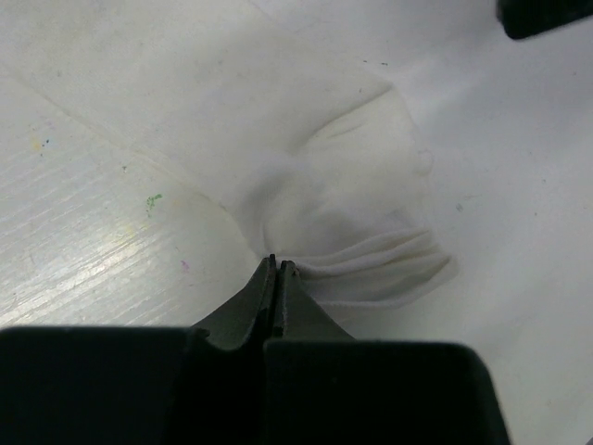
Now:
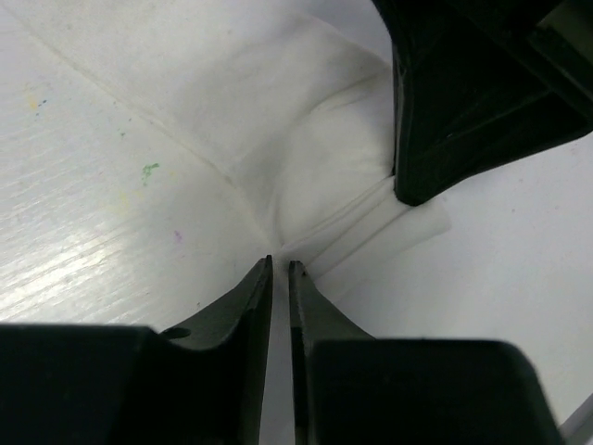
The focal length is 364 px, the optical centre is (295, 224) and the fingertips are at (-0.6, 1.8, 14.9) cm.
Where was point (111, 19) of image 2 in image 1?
[100, 61]
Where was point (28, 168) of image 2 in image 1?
[36, 209]
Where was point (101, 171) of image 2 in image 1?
[106, 205]
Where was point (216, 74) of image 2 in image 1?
[207, 108]
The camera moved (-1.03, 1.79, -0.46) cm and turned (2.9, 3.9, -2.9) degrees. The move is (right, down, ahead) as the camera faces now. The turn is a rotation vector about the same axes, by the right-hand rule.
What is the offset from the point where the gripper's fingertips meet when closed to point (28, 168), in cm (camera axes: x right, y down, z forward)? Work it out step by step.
Match in image 1: (36, 209)
Lens distortion: small
Without the rotation = (36, 209) rotated by (-2.9, -3.9, 2.9) degrees = (-2, 213)
Shift in y = 213 - 168 = 45 px
Pixels from centre = 213 - 224 = -11 px
Depth = (focal length · move down - pixels from centre · move ahead) / shift = (364 · 1.79 - (-11) · (-0.46)) / 45 = (651.56 - 5.06) / 45 = 646.5 / 45 = 14.4 cm
Right of the camera ≈ -10.7 cm
Down from the camera ≈ -2.3 cm
From the fingertips = (right, down, depth) - fingertips = (-10.7, -2.3, 14.4) - (-0.6, 1.8, 14.9) = (-10.1, -4.1, -0.5) cm
Between the fingers? no
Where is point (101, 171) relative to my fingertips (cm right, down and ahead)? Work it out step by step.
Match in image 1: (106, 205)
Lens distortion: small
Without the rotation = (106, 205) rotated by (-2.9, -3.9, 2.9) degrees = (75, 213)
Shift in y = 213 - 171 = 42 px
Pixels from centre = 213 - 224 = -11 px
Depth = (focal length · move down - pixels from centre · move ahead) / shift = (364 · 1.79 - (-11) · (-0.46)) / 42 = (651.56 - 5.06) / 42 = 646.5 / 42 = 15.4 cm
Right of the camera = (x - centre x) · depth / focal length = (101 - 295) · 15.4 / 364 = -8.2 cm
Down from the camera = (y - centre y) · depth / focal length = (171 - 224) · 15.4 / 364 = -2.2 cm
From the fingertips = (right, down, depth) - fingertips = (-8.2, -2.2, 15.4) - (-0.6, 1.8, 14.9) = (-7.6, -4.0, 0.5) cm
Between the fingers? no
